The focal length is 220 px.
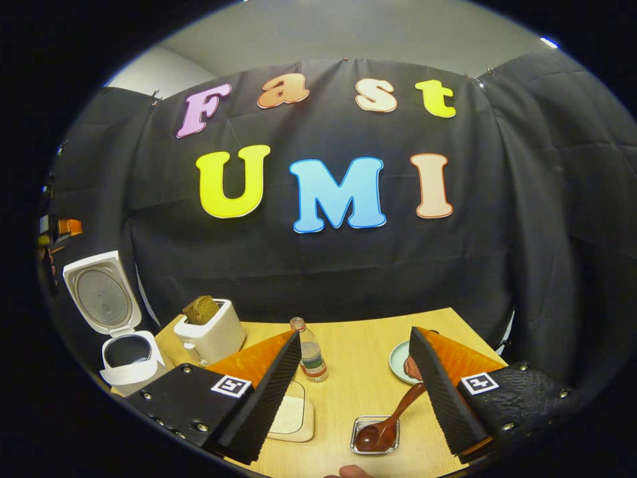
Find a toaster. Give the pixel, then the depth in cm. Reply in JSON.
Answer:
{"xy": [210, 335], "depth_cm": 41.9}

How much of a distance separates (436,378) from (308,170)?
0.748 meters

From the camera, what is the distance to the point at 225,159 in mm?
725

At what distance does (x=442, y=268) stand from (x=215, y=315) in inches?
31.01

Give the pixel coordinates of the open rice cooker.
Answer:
[123,355]

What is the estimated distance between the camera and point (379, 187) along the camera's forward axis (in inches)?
28.10

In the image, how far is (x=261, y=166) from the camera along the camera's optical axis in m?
0.725

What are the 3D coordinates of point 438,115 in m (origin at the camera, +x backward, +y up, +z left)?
(-0.678, 0.638, -0.501)

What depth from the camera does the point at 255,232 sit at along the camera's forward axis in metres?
0.751

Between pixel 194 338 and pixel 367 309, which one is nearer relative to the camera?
pixel 194 338

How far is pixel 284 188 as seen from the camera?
0.733 meters

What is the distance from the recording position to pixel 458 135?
0.669 meters

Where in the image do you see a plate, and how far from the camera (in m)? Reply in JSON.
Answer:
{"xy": [397, 361], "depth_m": 0.407}

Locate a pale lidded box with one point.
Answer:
(289, 415)

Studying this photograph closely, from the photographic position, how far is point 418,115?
68.1 centimetres

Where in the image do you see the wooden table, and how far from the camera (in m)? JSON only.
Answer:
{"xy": [352, 345], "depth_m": 0.519}

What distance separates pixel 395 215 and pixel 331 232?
0.237m

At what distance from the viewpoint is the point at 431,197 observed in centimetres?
70.0

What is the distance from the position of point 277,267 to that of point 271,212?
220 mm

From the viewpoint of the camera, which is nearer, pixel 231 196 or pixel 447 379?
pixel 447 379

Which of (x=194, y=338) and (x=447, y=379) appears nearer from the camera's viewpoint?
(x=447, y=379)

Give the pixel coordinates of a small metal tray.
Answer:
(388,442)

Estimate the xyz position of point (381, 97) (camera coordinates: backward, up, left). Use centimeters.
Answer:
(-69.1, 69.0, -23.3)
